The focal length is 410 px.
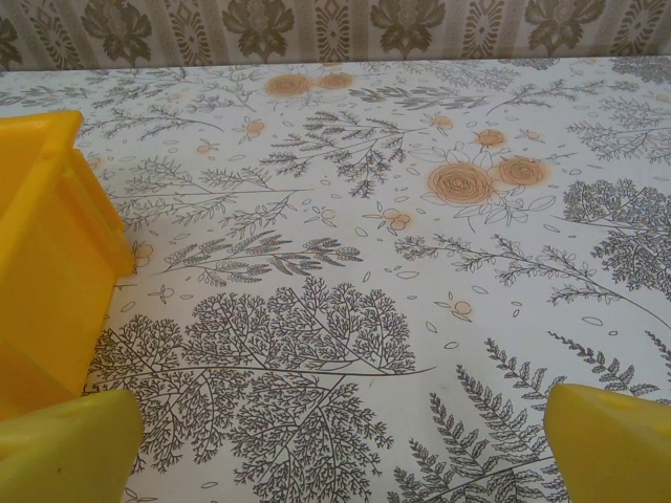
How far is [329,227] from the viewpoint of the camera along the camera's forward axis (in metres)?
0.235

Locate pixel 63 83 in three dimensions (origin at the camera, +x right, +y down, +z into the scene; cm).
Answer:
(-25.4, -15.5, 37.4)

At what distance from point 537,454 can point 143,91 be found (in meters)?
0.385

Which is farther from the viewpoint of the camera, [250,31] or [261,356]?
[250,31]

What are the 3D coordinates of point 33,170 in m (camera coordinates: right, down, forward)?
(-0.118, -0.031, 0.156)

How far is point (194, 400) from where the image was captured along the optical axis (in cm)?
17.2

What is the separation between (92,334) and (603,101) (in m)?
0.373

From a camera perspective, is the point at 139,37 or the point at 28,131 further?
the point at 139,37

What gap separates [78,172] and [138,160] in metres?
0.120

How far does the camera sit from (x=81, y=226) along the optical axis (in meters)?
0.179

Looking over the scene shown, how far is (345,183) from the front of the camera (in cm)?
26.0

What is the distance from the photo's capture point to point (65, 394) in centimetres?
14.8

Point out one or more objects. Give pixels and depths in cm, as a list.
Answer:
- yellow bin [47, 241]: 15.3 cm

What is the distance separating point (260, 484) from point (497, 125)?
10.67 inches

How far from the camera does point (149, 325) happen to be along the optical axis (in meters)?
0.198

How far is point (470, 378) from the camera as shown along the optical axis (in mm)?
173

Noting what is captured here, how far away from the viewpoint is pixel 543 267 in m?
0.209

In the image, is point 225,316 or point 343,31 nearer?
point 225,316
